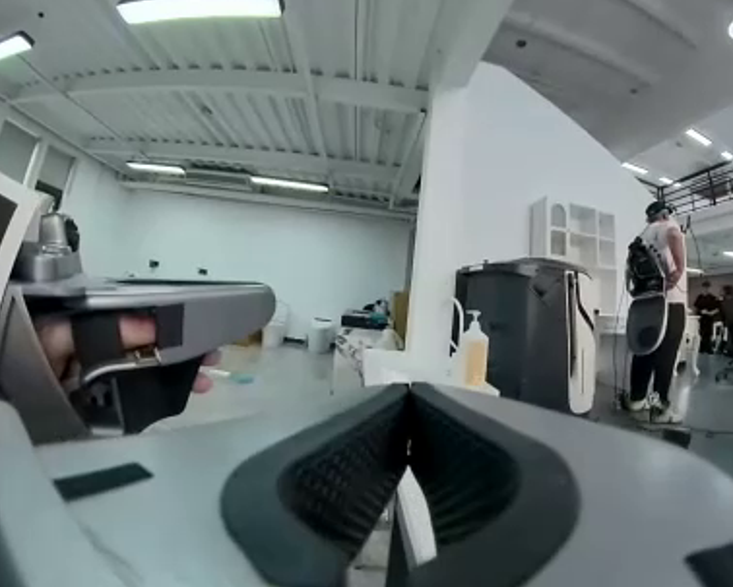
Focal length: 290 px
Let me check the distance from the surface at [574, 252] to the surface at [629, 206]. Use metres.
1.33 m
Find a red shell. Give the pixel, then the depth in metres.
no red shell visible
